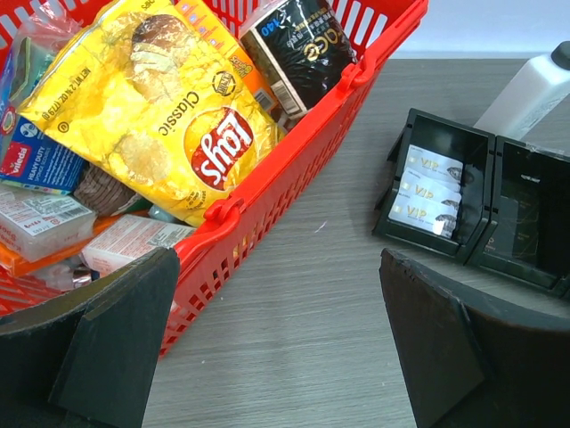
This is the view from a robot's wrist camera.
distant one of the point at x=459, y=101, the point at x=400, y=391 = The point at x=459, y=101.
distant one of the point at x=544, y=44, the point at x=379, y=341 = The point at x=544, y=44.
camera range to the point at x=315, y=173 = 475 millimeters.
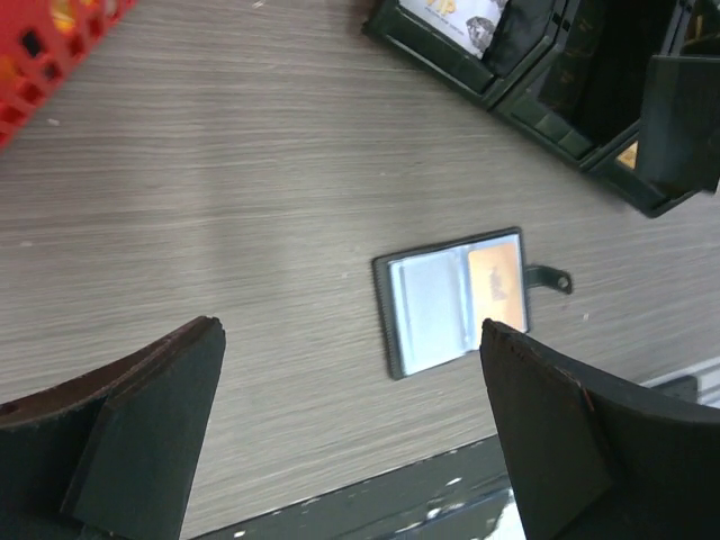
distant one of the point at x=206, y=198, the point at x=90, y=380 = The point at x=206, y=198.
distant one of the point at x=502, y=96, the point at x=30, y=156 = The point at x=502, y=96.
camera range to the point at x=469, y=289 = 387 millimeters.
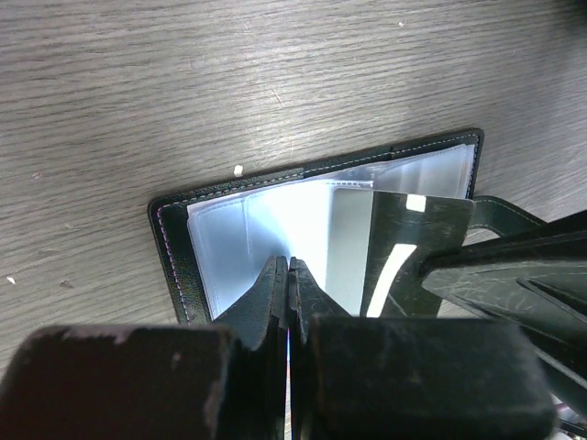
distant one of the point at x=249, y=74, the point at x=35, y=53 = The point at x=249, y=74.
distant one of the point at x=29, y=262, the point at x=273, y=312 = The point at x=29, y=262.
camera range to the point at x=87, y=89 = 100 millimeters.
